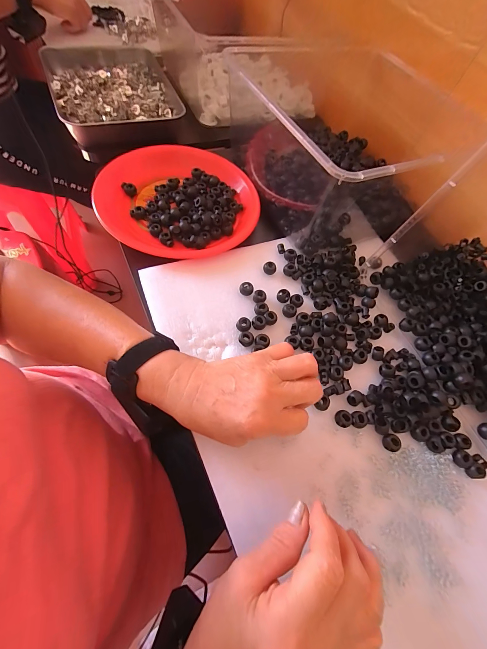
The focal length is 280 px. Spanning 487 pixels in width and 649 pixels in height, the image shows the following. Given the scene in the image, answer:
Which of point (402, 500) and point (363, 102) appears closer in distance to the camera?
point (402, 500)

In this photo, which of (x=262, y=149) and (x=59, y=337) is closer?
(x=59, y=337)

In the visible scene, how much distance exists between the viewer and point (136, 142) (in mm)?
476

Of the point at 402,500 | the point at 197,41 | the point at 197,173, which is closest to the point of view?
the point at 402,500

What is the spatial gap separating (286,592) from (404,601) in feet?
0.483

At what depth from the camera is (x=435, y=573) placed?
249 mm

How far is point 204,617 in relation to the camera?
0.648 ft

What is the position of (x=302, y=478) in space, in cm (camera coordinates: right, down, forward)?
(5.7, 14.9, 27.3)

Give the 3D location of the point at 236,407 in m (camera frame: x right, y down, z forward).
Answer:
(-0.005, 0.067, 0.229)

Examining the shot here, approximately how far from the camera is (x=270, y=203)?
0.428 metres

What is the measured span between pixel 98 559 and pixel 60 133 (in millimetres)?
917

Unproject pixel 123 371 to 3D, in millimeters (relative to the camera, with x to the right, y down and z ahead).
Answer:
(-110, 43, 258)

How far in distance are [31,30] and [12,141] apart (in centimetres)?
23.8

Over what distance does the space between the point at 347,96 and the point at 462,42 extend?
0.670 ft

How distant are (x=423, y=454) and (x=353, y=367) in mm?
111

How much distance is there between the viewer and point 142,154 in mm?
448

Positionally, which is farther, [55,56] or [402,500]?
[55,56]

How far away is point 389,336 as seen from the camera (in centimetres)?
36.5

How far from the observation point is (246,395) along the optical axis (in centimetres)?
23.2

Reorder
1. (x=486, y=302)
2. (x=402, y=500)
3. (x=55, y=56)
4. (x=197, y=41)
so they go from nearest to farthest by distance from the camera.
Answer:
1. (x=402, y=500)
2. (x=486, y=302)
3. (x=55, y=56)
4. (x=197, y=41)

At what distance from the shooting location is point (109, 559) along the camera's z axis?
25.0 cm

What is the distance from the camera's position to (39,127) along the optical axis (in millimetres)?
709

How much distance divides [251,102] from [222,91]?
0.203 ft
